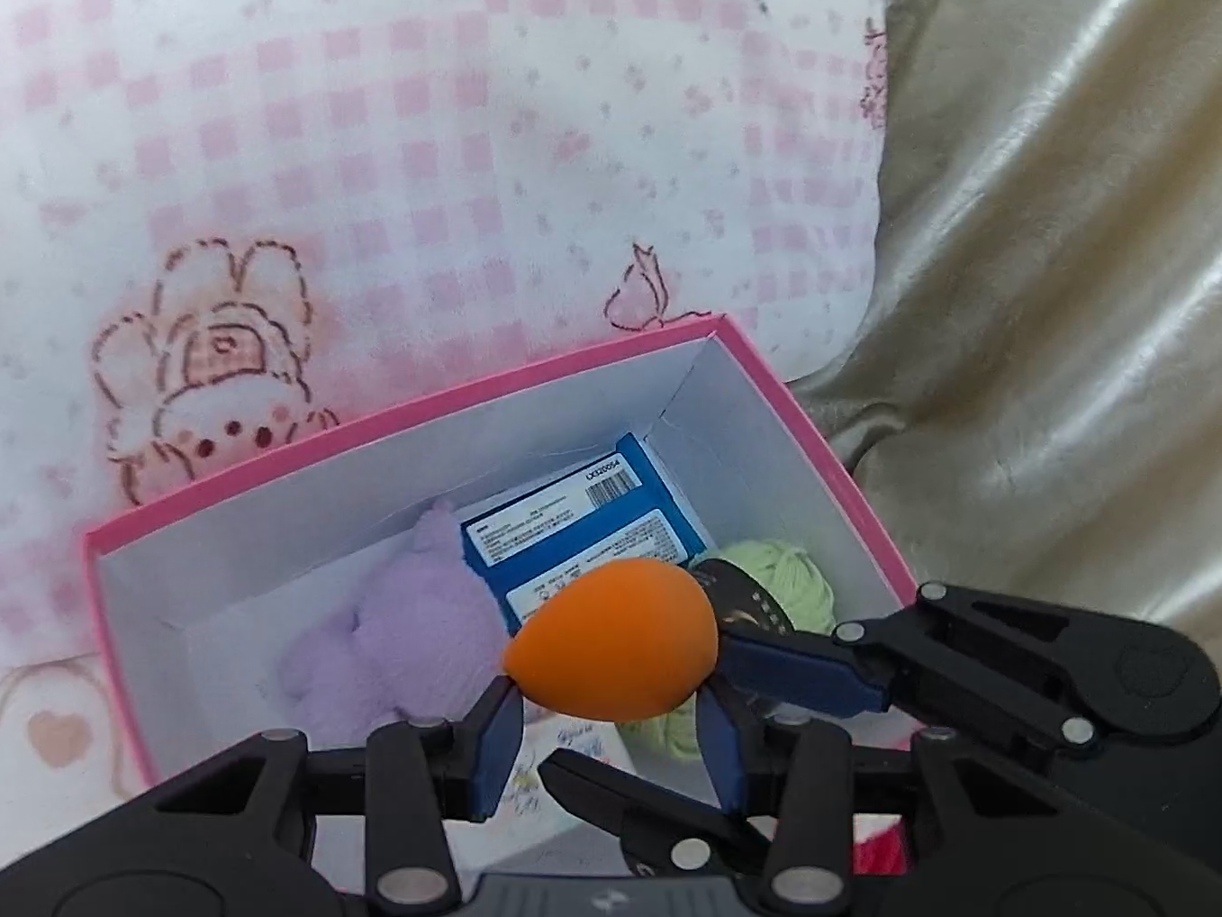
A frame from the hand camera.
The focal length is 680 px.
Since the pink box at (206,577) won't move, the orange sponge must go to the left in the image to meet it.
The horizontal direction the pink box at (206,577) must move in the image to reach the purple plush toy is right.
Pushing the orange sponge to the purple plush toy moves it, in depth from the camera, farther
